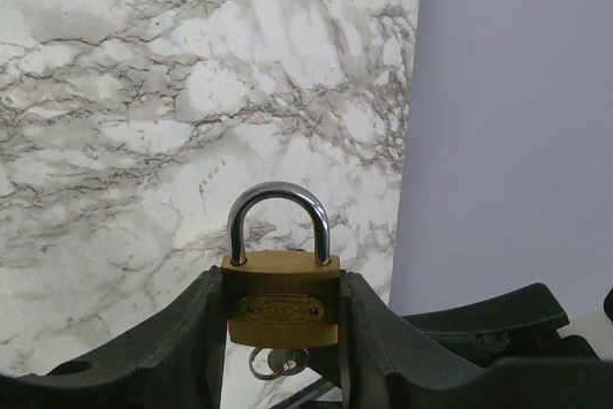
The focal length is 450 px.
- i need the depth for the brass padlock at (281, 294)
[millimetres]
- 139 millimetres, roughly.
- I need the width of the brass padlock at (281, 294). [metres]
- That'd be about 0.036 metres.
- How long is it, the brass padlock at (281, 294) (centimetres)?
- That's around 5.3 centimetres.
